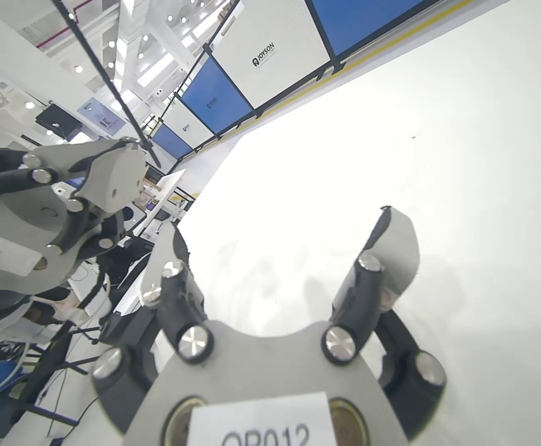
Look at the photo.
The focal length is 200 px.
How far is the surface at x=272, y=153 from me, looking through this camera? 0.430 m
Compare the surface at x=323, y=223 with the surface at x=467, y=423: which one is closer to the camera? the surface at x=467, y=423
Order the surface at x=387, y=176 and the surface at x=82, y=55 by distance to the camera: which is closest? the surface at x=387, y=176
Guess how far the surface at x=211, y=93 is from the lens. 2.977 m
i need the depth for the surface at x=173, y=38 4.313 m
